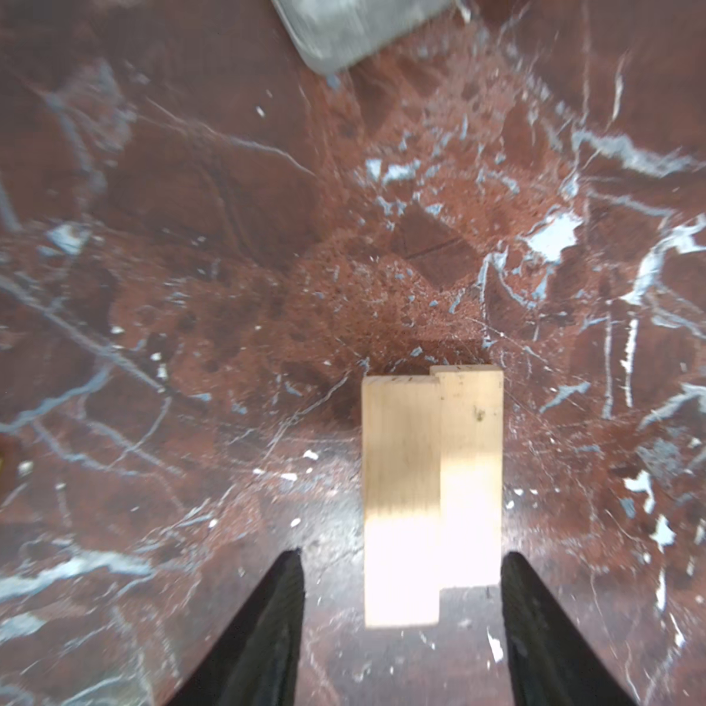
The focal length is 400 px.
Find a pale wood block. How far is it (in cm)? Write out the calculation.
Location: (470, 383)
Opposite edges: (466, 365), (472, 586)
Span in pixels = sqrt((472 - 466)^2 + (586 - 365)^2) = 221 px
Real span ≈ 7.7 cm
Depth = focal length * real span / span in pixels = 400 * 7.7 / 221 = 13.9 cm
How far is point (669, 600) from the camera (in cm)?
17.0
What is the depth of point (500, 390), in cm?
14.0
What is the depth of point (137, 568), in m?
0.15
